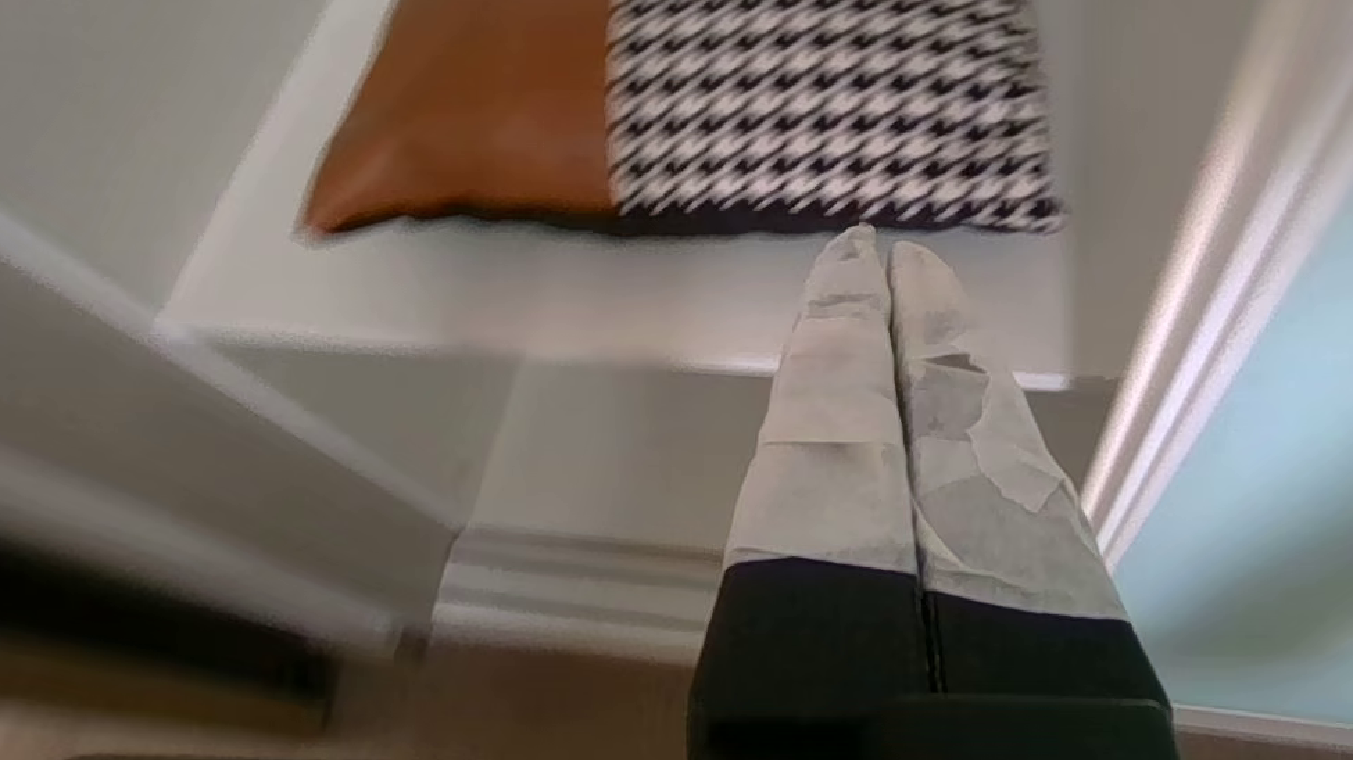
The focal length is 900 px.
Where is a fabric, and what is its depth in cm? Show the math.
Position in the image: (826, 104)
Opposite edges: (612, 21), (1031, 21)
Span in pixels = 1031 - 612 = 419 px
True span ≈ 23.6 cm
Depth = focal length * true span / span in pixels = 900 * 23.6 / 419 = 50.7 cm
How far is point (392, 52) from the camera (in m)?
0.53
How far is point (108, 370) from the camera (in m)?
0.57
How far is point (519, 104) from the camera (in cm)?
48.5
